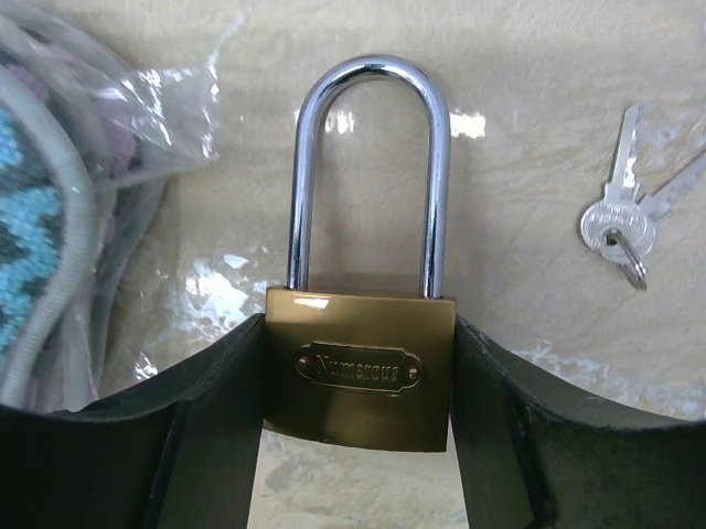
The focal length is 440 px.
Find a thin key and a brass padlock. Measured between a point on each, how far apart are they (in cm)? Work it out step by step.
Thin key: at (655, 204), depth ≈ 13.5 cm
Brass padlock: at (359, 364), depth ≈ 12.4 cm
Gap in the image plane ≈ 10.5 cm
Depth gap = 13.5 − 12.4 = 1.1 cm
Distance = √(gap in the image plane² + depth gap²) = √(10.5² + 1.1²) = 10.6 cm
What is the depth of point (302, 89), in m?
0.133
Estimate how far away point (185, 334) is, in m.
0.162
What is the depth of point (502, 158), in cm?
13.5
